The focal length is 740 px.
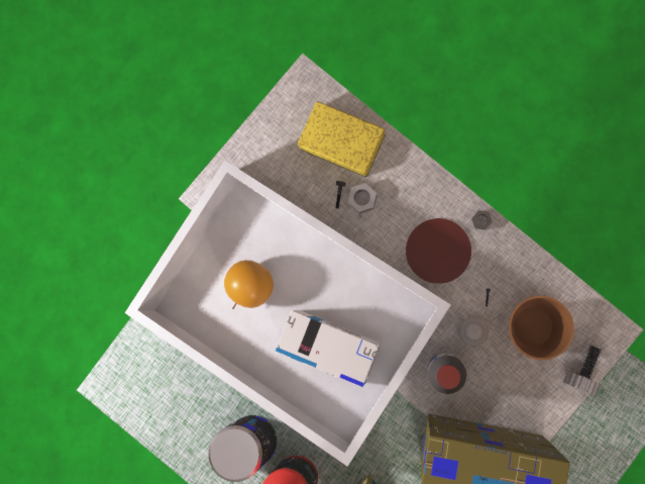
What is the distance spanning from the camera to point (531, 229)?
1906 mm

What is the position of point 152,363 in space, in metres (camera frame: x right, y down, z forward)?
(-0.257, 0.184, 1.132)

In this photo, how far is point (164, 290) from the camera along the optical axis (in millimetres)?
1119

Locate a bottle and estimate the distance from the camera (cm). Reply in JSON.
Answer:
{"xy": [446, 373], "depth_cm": 94.9}

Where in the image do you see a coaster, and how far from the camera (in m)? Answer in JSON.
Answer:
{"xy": [438, 251], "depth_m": 1.087}

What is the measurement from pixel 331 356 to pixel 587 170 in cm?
116.2

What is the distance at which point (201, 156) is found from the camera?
2.041 metres

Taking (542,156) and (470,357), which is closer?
(470,357)

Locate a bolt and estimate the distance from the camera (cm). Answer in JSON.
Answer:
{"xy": [585, 373], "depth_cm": 101.8}

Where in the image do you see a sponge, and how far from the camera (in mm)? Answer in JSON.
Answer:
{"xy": [341, 138], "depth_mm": 1090}

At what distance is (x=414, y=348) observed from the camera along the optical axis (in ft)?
3.307

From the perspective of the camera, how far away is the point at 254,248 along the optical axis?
3.688 feet

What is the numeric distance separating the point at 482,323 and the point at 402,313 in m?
0.119

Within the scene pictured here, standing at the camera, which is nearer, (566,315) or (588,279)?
(566,315)

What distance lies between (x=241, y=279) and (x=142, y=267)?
105.3cm

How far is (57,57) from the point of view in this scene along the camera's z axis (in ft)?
6.969

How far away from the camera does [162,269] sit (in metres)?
1.065

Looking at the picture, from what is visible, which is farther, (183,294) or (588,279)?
(588,279)

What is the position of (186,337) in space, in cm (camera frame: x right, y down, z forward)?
(-19.8, 14.0, 108.6)

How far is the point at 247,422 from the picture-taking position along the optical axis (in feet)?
3.384

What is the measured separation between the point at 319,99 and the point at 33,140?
1266 millimetres
